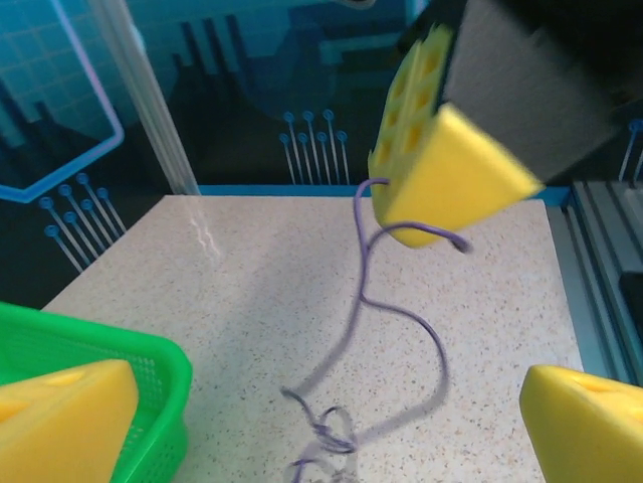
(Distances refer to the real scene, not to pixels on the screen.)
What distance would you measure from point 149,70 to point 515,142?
2.478ft

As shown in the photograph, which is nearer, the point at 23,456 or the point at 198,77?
the point at 23,456

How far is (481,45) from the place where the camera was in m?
0.10

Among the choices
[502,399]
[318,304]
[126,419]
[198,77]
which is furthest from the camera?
[198,77]

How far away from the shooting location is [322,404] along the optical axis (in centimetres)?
38.2

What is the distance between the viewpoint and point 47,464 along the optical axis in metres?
0.07

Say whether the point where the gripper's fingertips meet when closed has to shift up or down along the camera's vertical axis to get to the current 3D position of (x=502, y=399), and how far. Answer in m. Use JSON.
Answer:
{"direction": "down", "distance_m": 0.110}

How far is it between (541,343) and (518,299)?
0.204 ft

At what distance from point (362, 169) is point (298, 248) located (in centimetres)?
20.9

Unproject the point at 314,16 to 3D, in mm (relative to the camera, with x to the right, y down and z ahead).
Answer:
(-10, -330, 572)

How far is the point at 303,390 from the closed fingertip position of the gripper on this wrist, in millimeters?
326

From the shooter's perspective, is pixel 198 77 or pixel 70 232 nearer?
pixel 70 232

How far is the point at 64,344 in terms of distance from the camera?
1.314 feet

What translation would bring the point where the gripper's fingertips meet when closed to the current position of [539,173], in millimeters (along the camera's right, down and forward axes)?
(56, -52, 9)

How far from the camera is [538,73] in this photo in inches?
4.05

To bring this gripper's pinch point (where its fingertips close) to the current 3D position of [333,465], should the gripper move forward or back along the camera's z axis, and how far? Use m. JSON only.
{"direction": "forward", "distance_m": 0.241}

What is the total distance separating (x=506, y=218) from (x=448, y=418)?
1.061 feet

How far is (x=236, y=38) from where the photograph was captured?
627 millimetres

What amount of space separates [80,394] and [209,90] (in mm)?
709

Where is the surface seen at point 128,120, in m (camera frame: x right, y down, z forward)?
(-0.355, -0.222, 0.714)

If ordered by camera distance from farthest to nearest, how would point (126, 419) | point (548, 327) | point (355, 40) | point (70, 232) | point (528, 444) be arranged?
point (70, 232) > point (355, 40) > point (548, 327) > point (528, 444) > point (126, 419)

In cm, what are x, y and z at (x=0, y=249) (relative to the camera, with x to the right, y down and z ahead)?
(-43.8, 1.1, 52.7)

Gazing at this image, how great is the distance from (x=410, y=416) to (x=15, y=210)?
0.58 m

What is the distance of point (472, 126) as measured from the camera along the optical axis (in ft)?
0.32

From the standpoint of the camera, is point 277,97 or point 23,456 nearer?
point 23,456

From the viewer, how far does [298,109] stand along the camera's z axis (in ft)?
2.20

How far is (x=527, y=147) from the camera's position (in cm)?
10.2
